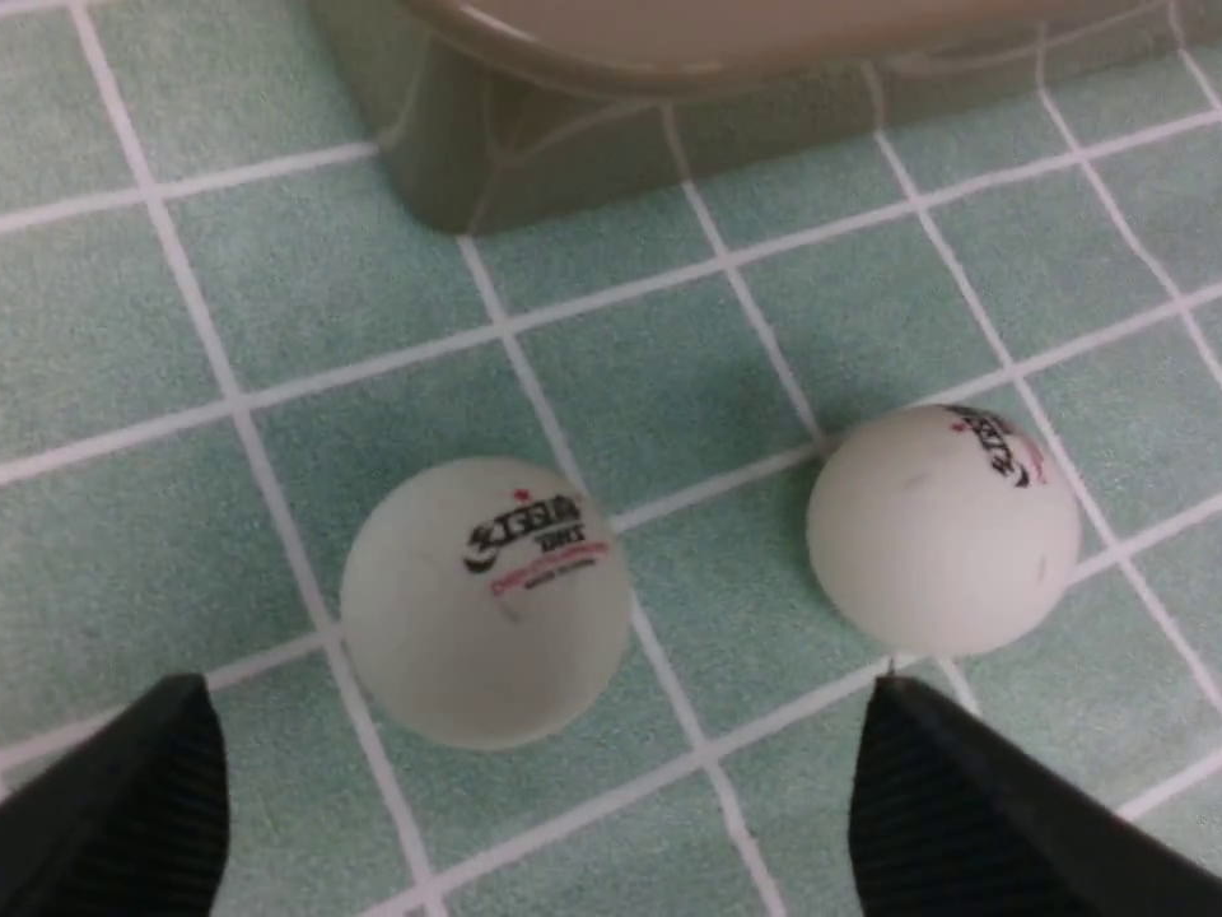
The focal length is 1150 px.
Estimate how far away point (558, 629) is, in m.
0.143
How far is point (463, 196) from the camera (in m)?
0.185
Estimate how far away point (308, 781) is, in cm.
16.4
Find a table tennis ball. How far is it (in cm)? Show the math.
Position in the image: (489, 590)
Opposite edges: (446, 463), (525, 741)
Apparent size = √((525 − 446)² + (741 − 463)²) = 289 px
Actual size ≈ 3.8 cm
Distance from the camera = focal length × actual size ÷ apparent size = 1150 × 3.8 ÷ 289 = 15.1 cm
